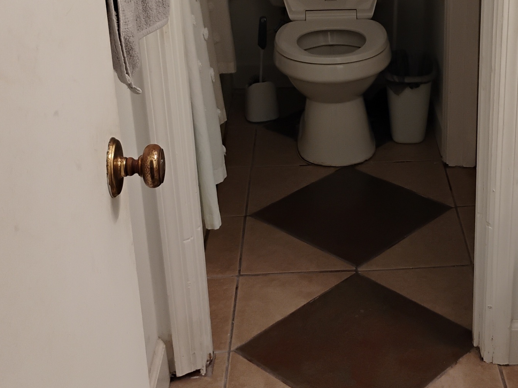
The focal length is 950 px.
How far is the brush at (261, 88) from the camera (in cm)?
330.5
